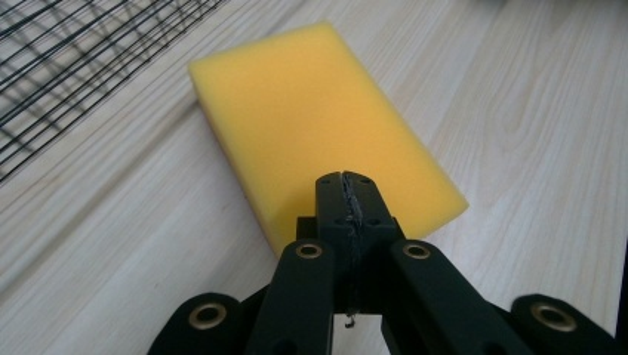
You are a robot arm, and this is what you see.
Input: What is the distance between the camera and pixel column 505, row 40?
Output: Approximately 210 millimeters
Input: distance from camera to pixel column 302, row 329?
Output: Approximately 50 millimeters
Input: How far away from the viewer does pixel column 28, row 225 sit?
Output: Approximately 127 millimeters
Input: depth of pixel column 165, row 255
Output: Approximately 129 millimeters
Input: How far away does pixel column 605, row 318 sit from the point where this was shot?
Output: Approximately 140 millimeters
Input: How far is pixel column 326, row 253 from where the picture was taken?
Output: Approximately 70 millimeters
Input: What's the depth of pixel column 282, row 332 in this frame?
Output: Approximately 49 millimeters
